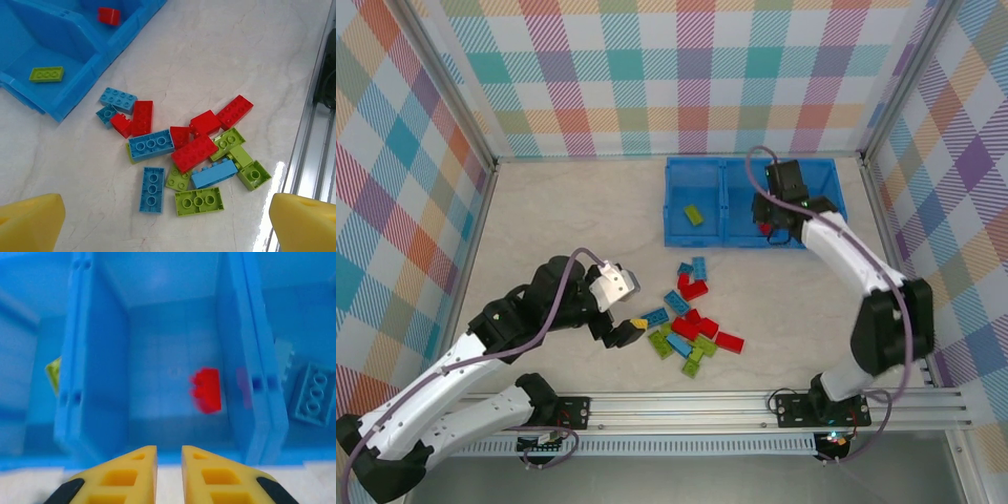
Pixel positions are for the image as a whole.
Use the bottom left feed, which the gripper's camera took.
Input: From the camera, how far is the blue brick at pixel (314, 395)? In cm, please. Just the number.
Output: 23.3
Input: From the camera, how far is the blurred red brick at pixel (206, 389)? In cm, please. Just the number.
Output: 25.4
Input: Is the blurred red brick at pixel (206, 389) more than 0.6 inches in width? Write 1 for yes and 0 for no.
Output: 1
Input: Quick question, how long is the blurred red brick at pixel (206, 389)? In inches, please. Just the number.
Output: 2.3
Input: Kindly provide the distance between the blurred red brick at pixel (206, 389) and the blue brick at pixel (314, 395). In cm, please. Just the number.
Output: 12.2
